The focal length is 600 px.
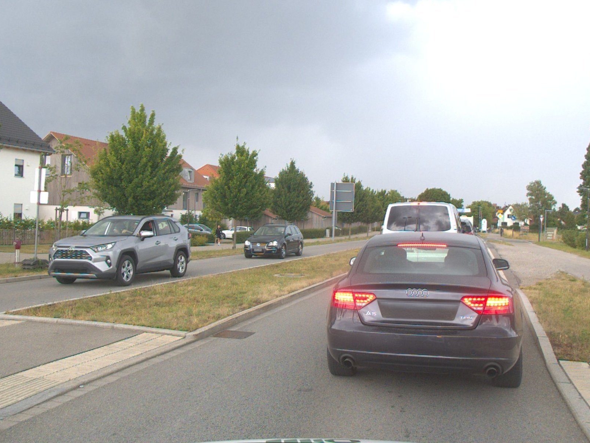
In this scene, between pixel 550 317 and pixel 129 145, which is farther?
pixel 129 145

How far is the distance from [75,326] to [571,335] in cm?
669

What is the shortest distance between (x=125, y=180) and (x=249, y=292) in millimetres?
17140

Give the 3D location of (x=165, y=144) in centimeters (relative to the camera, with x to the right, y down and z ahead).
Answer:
(-612, -345, 2795)

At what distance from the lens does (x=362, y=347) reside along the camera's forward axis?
5048mm

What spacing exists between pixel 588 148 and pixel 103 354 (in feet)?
256

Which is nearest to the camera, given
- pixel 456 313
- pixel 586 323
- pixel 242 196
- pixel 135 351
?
pixel 456 313

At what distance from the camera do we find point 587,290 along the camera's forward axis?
44.4 feet

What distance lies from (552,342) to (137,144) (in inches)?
931

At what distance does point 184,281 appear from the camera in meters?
14.1

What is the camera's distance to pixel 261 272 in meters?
17.4

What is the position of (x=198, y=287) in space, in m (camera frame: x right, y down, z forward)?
(-2.09, 1.36, 12.90)

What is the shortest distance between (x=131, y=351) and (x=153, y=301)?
3701mm

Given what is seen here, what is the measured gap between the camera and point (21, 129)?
1665 inches

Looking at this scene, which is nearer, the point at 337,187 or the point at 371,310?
the point at 371,310

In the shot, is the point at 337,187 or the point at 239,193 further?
the point at 337,187

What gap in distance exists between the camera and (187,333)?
790cm

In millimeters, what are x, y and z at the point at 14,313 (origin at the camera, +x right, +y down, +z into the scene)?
(-4300, 1338, 9028)

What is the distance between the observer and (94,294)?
1232 centimetres

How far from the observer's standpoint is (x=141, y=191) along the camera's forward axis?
27.1 m

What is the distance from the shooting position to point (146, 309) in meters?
9.78

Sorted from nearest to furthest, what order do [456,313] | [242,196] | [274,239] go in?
[456,313]
[274,239]
[242,196]

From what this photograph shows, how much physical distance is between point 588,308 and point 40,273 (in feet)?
45.2
